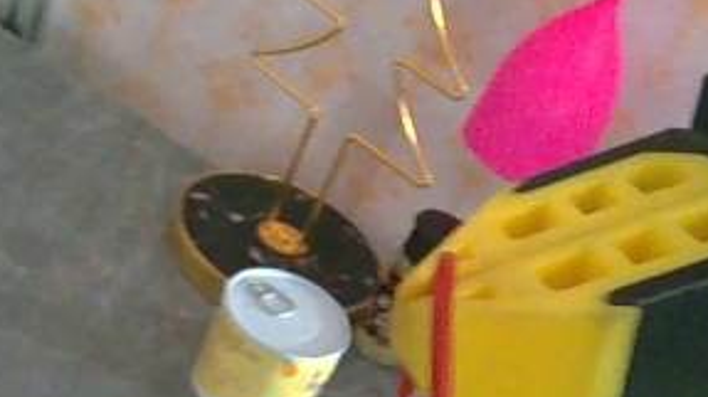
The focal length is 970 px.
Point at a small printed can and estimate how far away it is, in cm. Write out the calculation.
Position in the image: (267, 346)
Opposite edges: (209, 330), (331, 375)
Apparent size = √((331 − 209)² + (375 − 330)²) = 130 px
True size ≈ 7.3 cm
Depth = focal length × true size ÷ apparent size = 970 × 7.3 ÷ 130 = 54.5 cm
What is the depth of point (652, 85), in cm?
64.8
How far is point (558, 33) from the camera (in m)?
0.577
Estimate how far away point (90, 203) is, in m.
0.659
